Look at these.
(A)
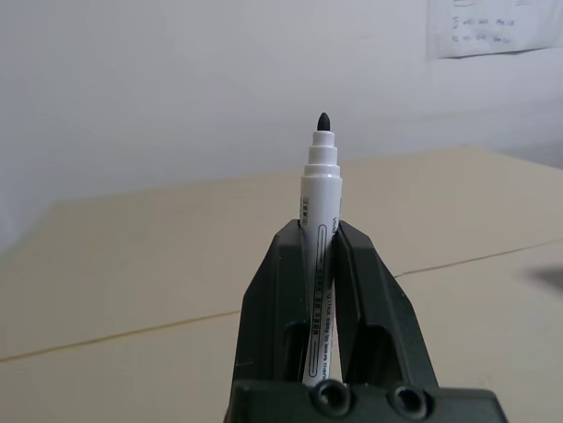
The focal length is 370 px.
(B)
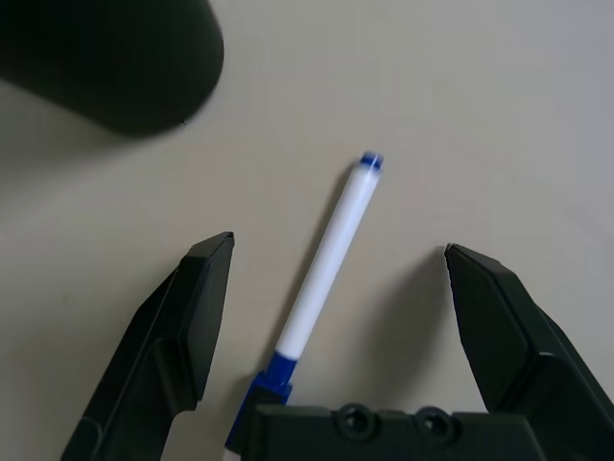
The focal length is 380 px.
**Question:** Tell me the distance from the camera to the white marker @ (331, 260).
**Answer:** 5.0 in

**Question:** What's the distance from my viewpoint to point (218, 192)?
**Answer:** 5.3 in

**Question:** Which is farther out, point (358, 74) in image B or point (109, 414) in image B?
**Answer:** Point (358, 74) in image B

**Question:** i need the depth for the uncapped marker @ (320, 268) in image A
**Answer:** 4.6 in

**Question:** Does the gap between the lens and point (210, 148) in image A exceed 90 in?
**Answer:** No

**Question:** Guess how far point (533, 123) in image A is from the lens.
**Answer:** 50.4 in

